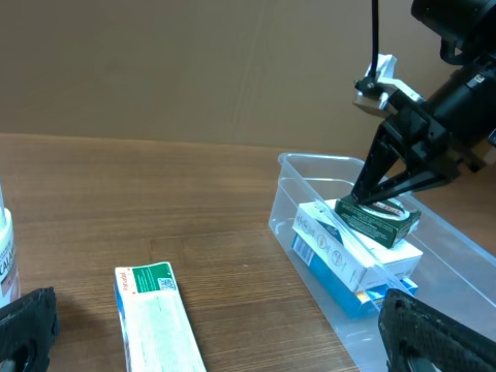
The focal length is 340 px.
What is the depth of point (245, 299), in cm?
33.1
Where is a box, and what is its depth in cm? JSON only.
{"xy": [347, 258], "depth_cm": 32.1}
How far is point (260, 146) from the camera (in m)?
0.689
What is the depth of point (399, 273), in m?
0.329
